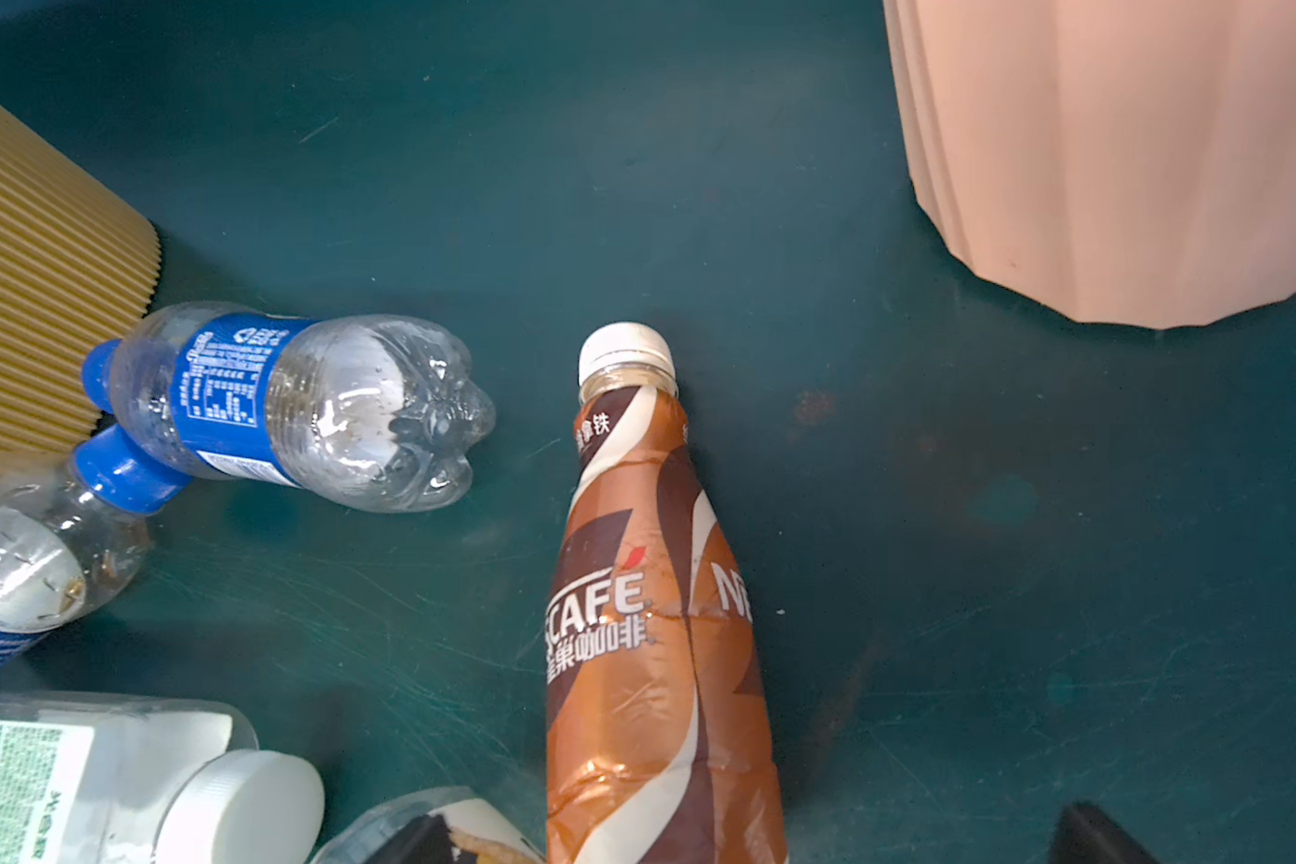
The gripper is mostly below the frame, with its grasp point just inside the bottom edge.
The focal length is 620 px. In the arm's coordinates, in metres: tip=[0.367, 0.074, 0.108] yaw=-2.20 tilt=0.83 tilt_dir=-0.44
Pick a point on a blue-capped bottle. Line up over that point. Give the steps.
Blue-capped bottle: at (15, 544)
Going straight down, the gripper lands at: (769, 806)
Offset right in the picture: about -0.261 m
Offset up in the picture: about 0.072 m
Picture right, in the arm's axes = (cos(yaw), sin(yaw)) = (cos(-2.20), sin(-2.20)) = (-0.589, -0.808)
Picture up, in the arm's axes = (-sin(yaw), cos(yaw)) = (0.808, -0.589)
Move = offset right * picture right + offset up * picture up = -0.261 * (-0.589, -0.808) + 0.072 * (0.808, -0.589) = (0.212, 0.168) m
Goal = tip + move = (0.367, 0.074) + (0.212, 0.168) = (0.579, 0.242) m
Length of the move = sqrt(0.212^2 + 0.168^2) = 0.270 m
Lined up to begin with (within 0.02 m)? 0.270 >= 0.02, so no
